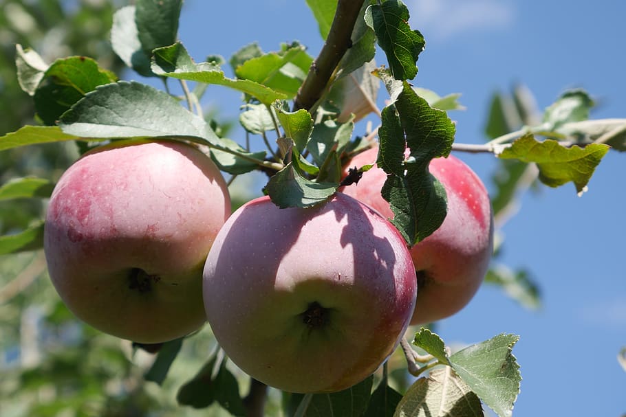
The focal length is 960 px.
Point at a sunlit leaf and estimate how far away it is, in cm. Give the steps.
Position in the image: (558, 161)
Edge pixels: (505, 150), (596, 166)
Size in the image = √((596 − 505)² + (166 − 150)²) = 92 px
True size ≈ 3.9 cm
Distance from the camera = focal length × true size ÷ size in the image = 960 × 3.9 ÷ 92 = 40.7 cm
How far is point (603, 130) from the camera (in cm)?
49.1
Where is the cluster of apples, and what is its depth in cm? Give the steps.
Position in the image: (257, 264)
Edge pixels: (44, 236), (474, 288)
Size in the image = √((474 − 44)² + (288 − 236)²) = 433 px
True size ≈ 16.4 cm
Distance from the camera = focal length × true size ÷ size in the image = 960 × 16.4 ÷ 433 = 36.4 cm
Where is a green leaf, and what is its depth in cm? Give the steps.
Position in the image: (414, 171)
Edge pixels: (406, 82), (417, 241)
Size in the image = √((417 − 406)² + (241 − 82)²) = 159 px
True size ≈ 6.0 cm
Distance from the camera = focal length × true size ÷ size in the image = 960 × 6.0 ÷ 159 = 36.2 cm
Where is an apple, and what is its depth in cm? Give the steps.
Position in the image: (308, 292)
Edge pixels: (203, 290), (413, 296)
Size in the image = √((413 − 203)² + (296 − 290)²) = 210 px
True size ≈ 7.6 cm
Distance from the camera = focal length × true size ÷ size in the image = 960 × 7.6 ÷ 210 = 34.7 cm
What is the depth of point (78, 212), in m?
0.368
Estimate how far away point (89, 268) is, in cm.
36.8
